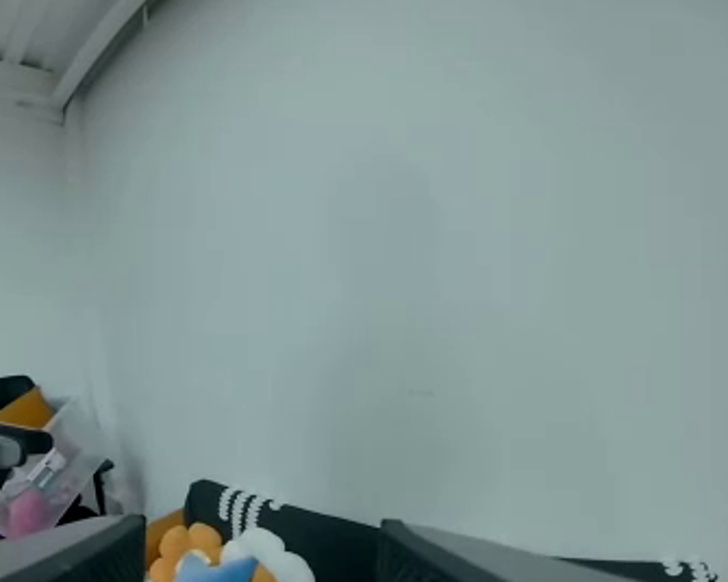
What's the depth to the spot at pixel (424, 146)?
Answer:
About 75.9 centimetres
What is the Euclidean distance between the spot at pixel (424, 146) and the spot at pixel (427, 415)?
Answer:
About 60.5 centimetres
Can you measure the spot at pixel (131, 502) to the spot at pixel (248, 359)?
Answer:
About 129.6 centimetres
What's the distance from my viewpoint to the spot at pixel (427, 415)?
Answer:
About 73.1 centimetres
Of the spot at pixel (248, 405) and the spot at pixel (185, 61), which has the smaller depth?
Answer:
The spot at pixel (248, 405)
